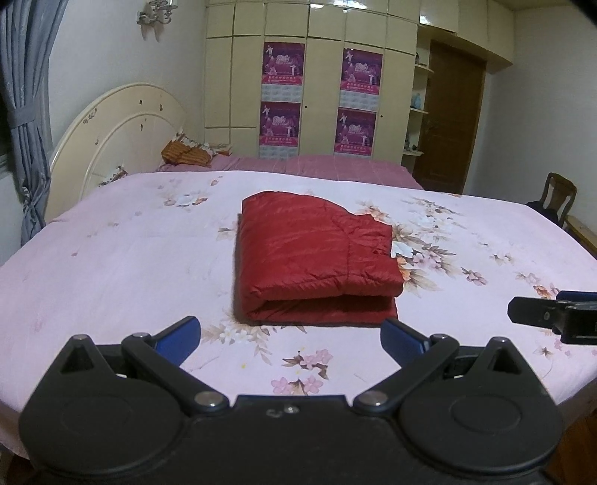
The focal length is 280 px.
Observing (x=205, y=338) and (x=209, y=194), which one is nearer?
(x=205, y=338)

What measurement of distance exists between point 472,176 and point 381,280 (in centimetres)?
342.5

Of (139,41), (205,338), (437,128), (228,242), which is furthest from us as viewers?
(437,128)

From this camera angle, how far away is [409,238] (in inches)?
23.64

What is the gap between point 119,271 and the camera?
0.415 m

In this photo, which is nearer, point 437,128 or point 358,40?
point 358,40

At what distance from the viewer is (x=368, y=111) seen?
221.4cm

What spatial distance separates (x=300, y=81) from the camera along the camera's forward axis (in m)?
2.096

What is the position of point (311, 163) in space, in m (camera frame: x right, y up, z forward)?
(0.155, 0.637, 1.906)

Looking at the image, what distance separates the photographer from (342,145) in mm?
2415

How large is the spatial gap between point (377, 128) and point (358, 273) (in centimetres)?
238.8

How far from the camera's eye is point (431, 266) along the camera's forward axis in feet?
1.667

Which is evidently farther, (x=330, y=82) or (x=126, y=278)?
(x=330, y=82)

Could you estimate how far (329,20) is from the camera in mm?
1735

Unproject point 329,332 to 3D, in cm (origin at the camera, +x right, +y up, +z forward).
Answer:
(5.2, -10.3, 35.6)

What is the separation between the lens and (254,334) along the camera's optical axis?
344mm

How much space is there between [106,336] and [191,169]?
154.7 centimetres

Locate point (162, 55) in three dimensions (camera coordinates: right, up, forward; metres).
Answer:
(-0.831, 1.297, 1.341)

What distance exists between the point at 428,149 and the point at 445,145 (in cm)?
22.7

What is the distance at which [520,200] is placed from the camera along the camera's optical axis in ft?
6.599

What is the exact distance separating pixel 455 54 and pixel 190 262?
3.341 meters

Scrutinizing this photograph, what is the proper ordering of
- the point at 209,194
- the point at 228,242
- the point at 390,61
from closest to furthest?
the point at 228,242 → the point at 209,194 → the point at 390,61

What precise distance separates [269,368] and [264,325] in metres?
0.069
